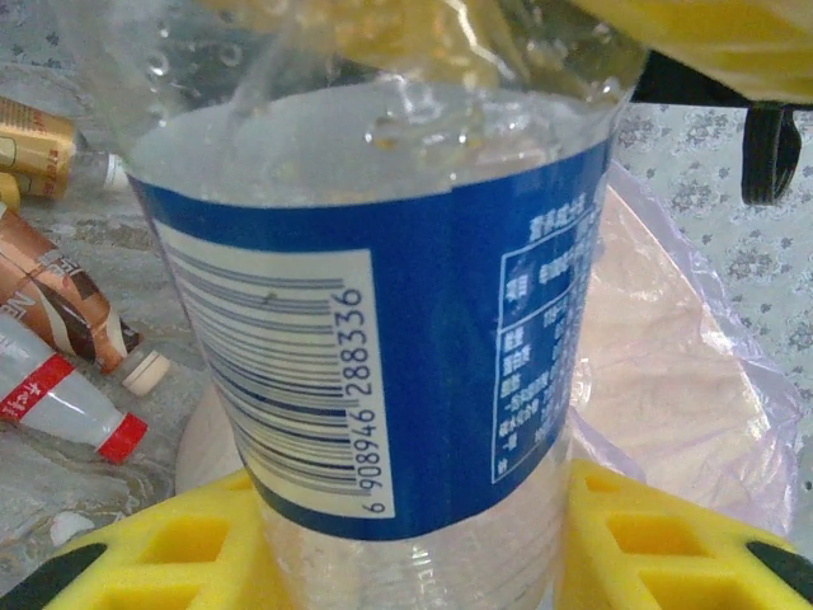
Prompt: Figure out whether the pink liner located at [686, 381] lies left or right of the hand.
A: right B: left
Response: A

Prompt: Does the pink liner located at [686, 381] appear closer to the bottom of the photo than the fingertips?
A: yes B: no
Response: B

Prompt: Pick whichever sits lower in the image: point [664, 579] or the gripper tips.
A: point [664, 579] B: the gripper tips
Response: A

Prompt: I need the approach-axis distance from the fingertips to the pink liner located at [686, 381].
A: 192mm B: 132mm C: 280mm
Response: A

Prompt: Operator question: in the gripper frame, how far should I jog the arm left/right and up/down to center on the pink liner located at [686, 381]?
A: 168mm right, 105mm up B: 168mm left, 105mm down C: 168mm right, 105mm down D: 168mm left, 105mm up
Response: C

